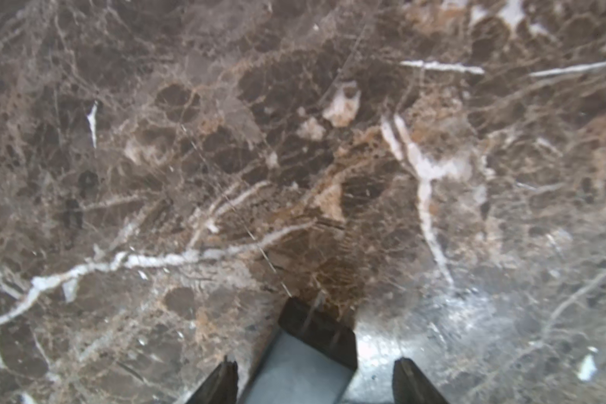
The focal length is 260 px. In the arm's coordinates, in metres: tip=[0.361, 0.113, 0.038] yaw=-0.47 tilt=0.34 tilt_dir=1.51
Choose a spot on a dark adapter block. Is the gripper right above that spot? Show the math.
Dark adapter block: at (292, 401)
Where the gripper would land: (313, 373)
Offset right in the picture ≈ -0.008 m
Offset up in the picture ≈ -0.011 m
Picture right, in the arm's axes = (cos(yaw), sin(yaw)) = (cos(-0.47), sin(-0.47)) = (0.892, -0.453)
Picture up, in the arm's axes = (-sin(yaw), cos(yaw)) = (0.453, 0.892)
Move = offset right × picture right + offset up × picture up = -0.008 × (0.892, -0.453) + (-0.011) × (0.453, 0.892) = (-0.012, -0.006) m
Target = tip + move = (0.361, 0.113) + (-0.012, -0.006) = (0.349, 0.107) m
Distance to move = √((-0.012)² + (-0.006)²) = 0.013 m
Lined up (within 0.02 m)? 0.013 < 0.02, so yes
